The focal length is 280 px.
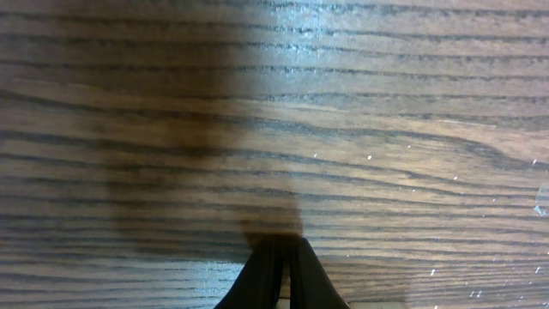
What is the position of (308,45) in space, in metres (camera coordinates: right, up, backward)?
(0.009, 0.030, -0.076)

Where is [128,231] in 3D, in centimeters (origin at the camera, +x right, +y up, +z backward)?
(-4.4, -2.3, -8.3)

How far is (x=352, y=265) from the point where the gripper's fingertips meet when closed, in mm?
33

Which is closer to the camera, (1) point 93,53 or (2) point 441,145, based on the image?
(1) point 93,53

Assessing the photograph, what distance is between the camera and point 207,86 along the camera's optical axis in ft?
0.242

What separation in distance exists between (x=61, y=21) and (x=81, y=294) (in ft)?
0.260

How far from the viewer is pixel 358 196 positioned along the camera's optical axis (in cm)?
9.5

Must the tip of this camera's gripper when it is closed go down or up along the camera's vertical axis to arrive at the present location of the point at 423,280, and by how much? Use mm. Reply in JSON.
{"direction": "down", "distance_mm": 19}

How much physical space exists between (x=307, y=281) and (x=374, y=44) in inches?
2.60

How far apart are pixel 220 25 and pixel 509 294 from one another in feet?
0.560

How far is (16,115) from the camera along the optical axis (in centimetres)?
6.7

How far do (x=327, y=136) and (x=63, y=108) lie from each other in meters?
0.071

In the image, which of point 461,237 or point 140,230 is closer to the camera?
point 140,230

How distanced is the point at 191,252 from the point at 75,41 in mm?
66

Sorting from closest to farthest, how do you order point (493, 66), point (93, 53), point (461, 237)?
point (93, 53), point (493, 66), point (461, 237)

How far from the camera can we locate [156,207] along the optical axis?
8.2 centimetres

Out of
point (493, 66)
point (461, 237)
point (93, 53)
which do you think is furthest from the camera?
point (461, 237)

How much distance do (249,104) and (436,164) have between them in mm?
69

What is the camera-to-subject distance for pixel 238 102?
7.7 centimetres

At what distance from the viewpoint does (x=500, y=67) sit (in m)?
0.090

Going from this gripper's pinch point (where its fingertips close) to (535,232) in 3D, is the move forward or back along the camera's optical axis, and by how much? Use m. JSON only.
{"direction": "forward", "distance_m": 0.025}

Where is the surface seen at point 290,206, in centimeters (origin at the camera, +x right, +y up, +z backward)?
(0.5, -1.7, -9.1)

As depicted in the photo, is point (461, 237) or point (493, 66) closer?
point (493, 66)

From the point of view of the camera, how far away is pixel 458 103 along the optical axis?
0.299 ft

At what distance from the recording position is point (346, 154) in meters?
0.089

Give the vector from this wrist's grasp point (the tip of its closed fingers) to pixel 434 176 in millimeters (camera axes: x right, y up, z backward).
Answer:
(58, 26, -4)

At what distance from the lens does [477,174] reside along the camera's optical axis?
102 millimetres
